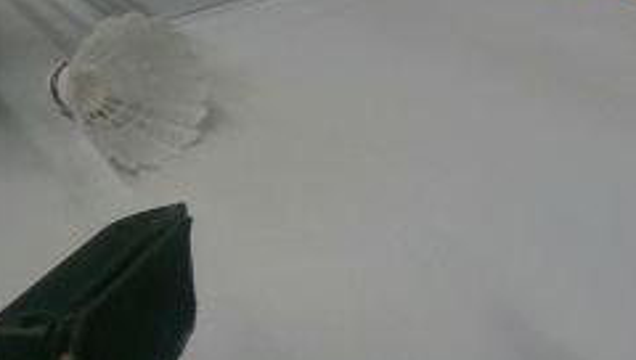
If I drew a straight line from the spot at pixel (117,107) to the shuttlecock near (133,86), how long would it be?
Around 1.2 centimeters

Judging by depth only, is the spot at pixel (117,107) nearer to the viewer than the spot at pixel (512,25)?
Yep

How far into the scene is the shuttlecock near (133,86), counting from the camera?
Around 26.8 centimeters

